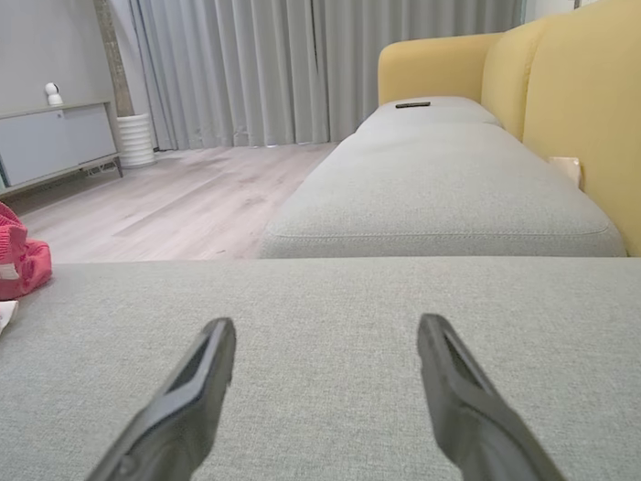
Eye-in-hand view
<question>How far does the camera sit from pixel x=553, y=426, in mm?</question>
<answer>230mm</answer>
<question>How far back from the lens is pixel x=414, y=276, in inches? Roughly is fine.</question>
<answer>17in</answer>
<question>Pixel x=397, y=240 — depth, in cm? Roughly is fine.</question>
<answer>68cm</answer>
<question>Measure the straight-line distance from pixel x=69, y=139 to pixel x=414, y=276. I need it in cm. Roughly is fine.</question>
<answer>289cm</answer>
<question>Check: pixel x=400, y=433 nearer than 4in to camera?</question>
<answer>no</answer>
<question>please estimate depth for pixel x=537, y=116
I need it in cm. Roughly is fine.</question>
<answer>138cm</answer>
